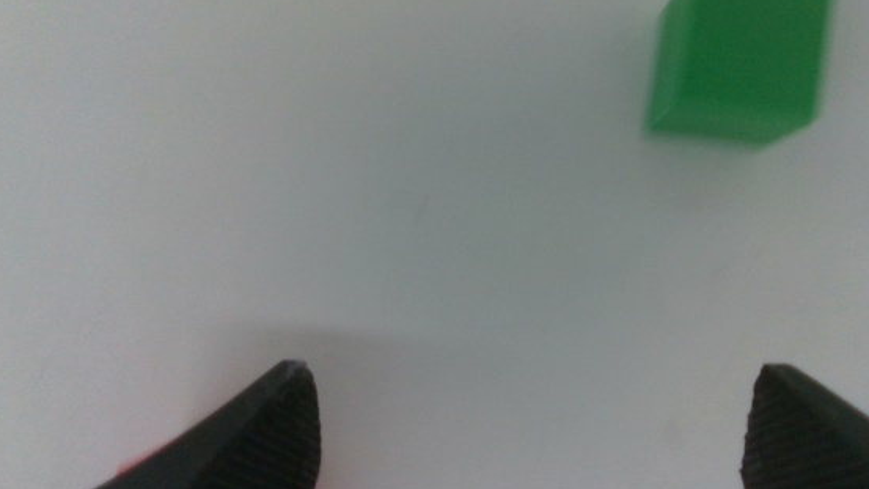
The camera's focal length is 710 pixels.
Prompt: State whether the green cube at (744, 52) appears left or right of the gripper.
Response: Right.

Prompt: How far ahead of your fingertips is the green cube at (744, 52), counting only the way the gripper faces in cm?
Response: ~15 cm.

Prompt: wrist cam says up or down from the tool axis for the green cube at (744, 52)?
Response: Up.

